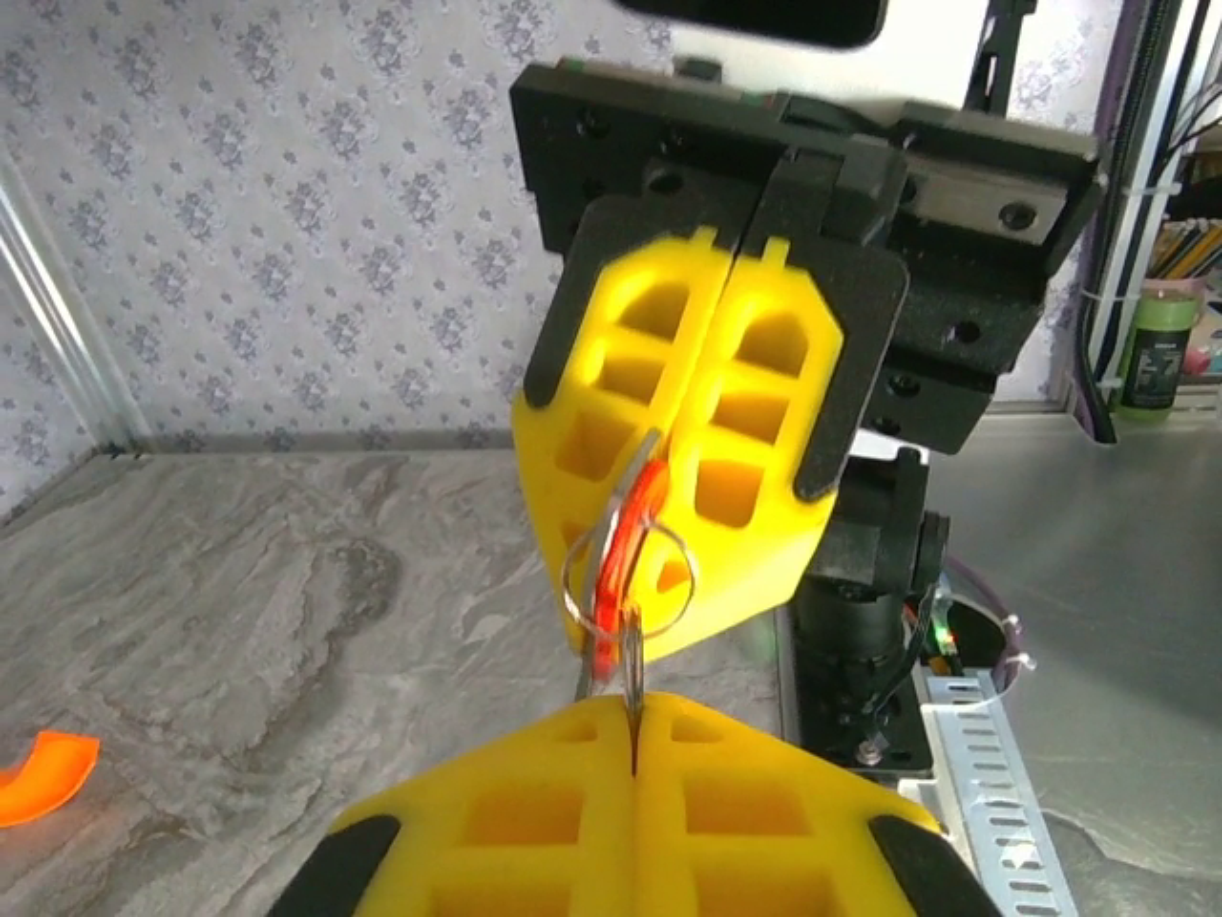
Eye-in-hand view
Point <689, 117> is 361 mm above the table.
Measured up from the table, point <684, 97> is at 363 mm.
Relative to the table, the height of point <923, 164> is 351 mm.
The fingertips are 303 mm off the table.
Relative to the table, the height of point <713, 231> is 347 mm.
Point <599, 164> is 353 mm above the table.
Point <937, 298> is 327 mm above the table.
